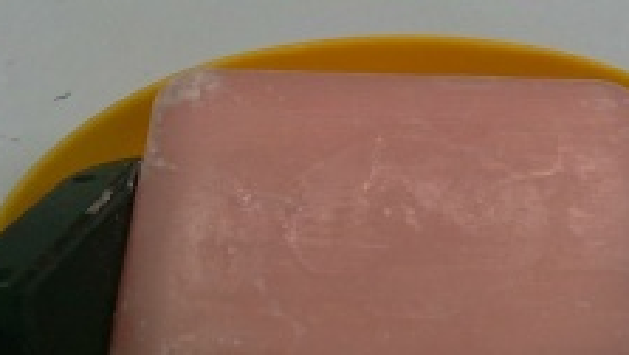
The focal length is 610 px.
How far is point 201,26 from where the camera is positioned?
0.590 ft

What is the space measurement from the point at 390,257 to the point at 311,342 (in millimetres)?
14

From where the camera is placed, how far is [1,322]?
0.063 m

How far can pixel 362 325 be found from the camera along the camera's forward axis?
0.237 ft

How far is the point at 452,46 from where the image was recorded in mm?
108

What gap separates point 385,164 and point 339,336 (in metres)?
0.023

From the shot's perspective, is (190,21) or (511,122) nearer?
(511,122)

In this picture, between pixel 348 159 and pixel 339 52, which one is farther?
pixel 339 52

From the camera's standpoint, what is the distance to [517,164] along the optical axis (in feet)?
0.264

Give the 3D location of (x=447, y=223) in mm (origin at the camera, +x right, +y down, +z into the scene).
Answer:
(17, 6, 77)

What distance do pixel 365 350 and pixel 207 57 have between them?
4.81 inches

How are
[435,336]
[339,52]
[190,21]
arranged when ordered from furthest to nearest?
[190,21]
[339,52]
[435,336]

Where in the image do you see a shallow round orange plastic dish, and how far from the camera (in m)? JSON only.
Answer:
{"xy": [401, 57], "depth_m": 0.110}

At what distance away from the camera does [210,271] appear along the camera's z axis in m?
0.075

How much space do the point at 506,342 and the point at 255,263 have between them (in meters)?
0.031

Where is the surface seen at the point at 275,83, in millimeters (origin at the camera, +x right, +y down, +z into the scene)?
(-5, -13, 86)

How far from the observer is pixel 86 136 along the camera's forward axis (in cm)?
8.8

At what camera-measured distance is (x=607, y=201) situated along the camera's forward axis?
7.8cm
